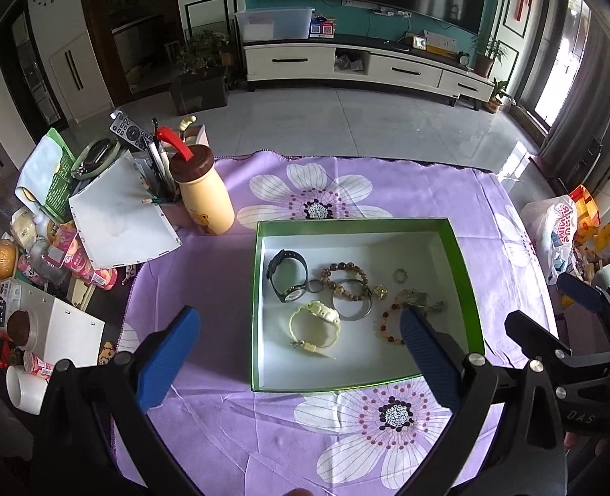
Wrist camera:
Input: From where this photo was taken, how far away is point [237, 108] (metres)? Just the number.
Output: 1.390
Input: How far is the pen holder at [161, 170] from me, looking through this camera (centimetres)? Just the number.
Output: 33.5
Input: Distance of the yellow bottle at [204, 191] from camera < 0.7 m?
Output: Yep
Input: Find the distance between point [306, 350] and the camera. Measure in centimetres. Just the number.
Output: 30.0
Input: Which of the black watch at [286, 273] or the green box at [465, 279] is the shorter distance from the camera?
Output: green box
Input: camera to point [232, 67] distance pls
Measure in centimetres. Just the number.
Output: 136.4
